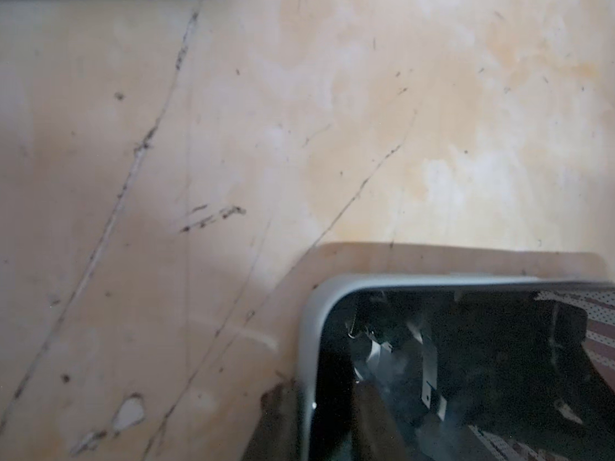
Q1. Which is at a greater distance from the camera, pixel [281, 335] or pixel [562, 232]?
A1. pixel [562, 232]

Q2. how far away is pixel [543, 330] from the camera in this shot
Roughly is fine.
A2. 5 inches

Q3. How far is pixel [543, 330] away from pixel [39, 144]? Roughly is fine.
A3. 6 inches

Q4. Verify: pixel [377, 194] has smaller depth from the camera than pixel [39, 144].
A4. nope

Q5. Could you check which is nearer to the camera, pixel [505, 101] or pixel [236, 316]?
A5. pixel [236, 316]

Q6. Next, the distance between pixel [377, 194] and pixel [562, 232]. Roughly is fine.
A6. 4 inches

